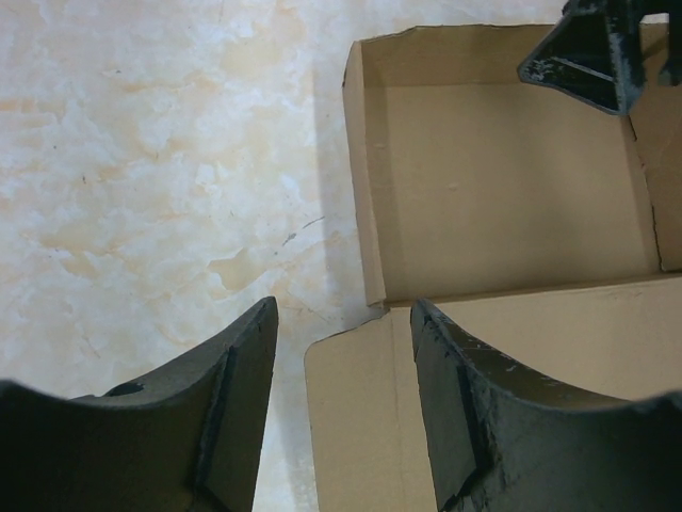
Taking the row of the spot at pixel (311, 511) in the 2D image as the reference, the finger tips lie above it.
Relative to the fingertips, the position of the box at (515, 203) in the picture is higher.
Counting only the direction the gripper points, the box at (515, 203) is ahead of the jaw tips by 174 millimeters.
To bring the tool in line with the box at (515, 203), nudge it right.
